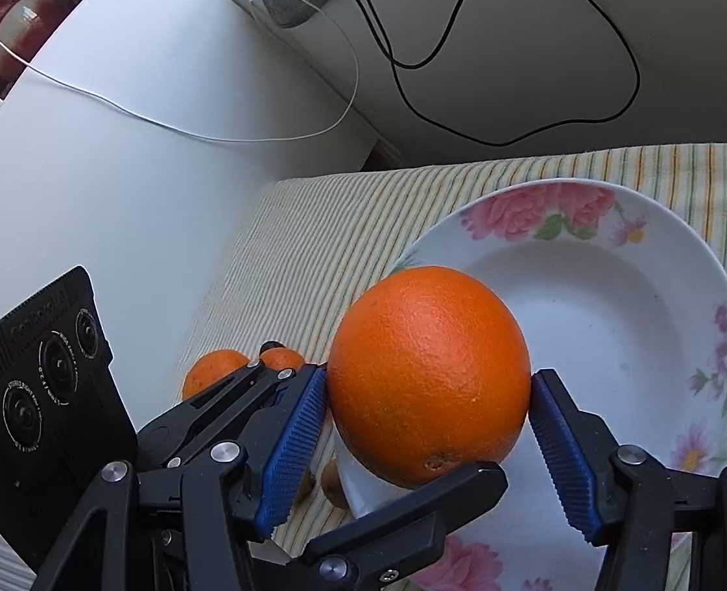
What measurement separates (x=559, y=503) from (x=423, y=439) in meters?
0.076

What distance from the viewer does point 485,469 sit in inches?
3.39

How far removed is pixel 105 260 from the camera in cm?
42.3

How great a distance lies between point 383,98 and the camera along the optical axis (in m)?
0.519

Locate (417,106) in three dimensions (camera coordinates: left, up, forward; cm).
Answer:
(-6.8, 25.9, 50.2)

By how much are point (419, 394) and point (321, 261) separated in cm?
24.0

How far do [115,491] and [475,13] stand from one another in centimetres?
43.2

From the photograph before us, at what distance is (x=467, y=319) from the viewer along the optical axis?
0.099 metres

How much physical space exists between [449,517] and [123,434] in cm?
11.5

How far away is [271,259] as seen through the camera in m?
0.402

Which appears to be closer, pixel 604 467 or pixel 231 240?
pixel 604 467

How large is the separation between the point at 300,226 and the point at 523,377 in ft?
1.052

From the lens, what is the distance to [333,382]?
0.111m

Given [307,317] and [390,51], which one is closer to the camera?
[307,317]

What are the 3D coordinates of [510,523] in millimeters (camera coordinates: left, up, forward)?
(-53, -89, 127)

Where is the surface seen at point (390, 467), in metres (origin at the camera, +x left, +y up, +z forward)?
(-0.006, -0.046, 0.099)

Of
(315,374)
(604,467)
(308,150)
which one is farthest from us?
(308,150)

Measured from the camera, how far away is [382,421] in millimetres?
96

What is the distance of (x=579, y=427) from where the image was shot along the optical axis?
0.079m

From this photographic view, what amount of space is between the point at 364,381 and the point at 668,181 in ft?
0.546

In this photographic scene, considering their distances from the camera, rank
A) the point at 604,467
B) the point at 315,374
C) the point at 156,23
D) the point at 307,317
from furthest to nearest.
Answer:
the point at 156,23 → the point at 307,317 → the point at 315,374 → the point at 604,467

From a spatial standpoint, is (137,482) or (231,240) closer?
(137,482)

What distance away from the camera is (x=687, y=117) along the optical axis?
27.5 centimetres
